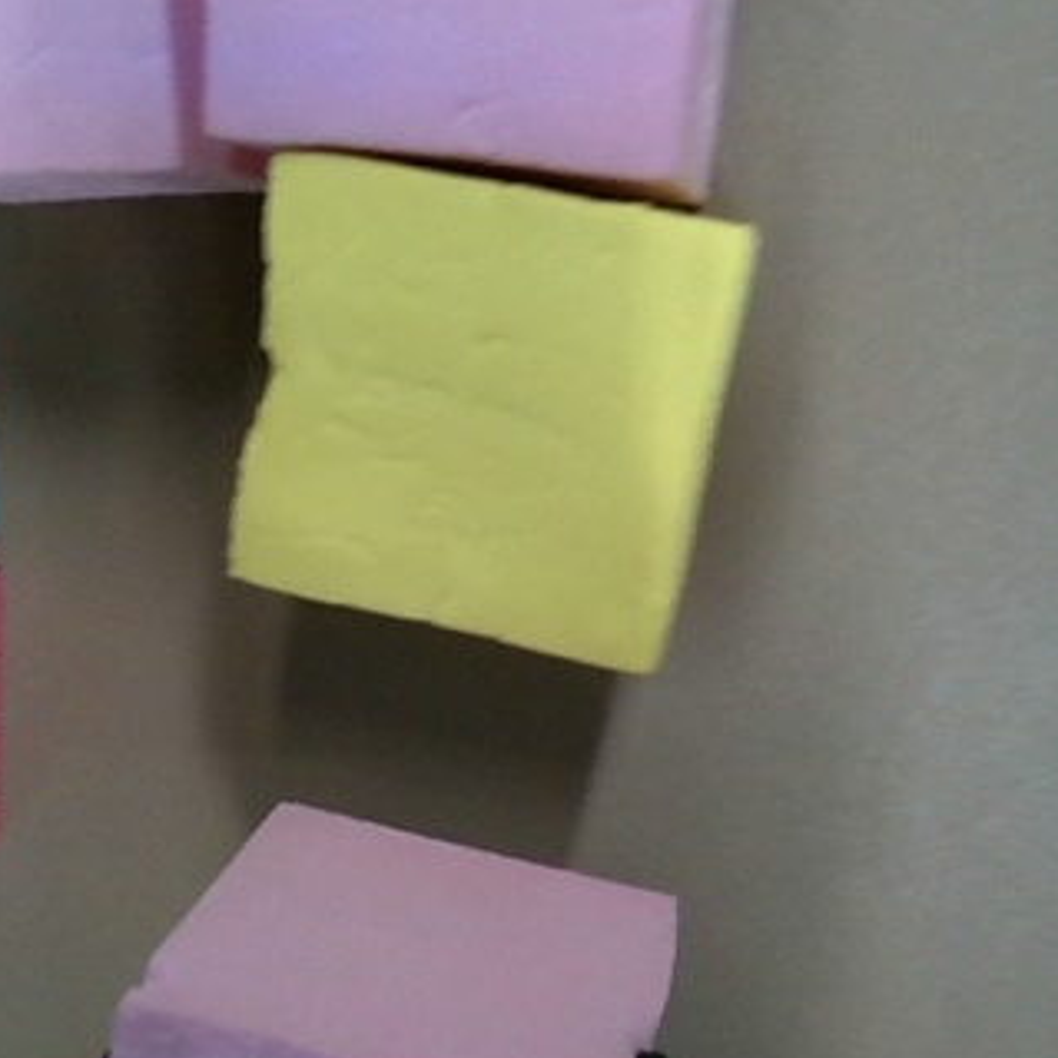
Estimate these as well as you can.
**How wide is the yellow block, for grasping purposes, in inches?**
2.3 in

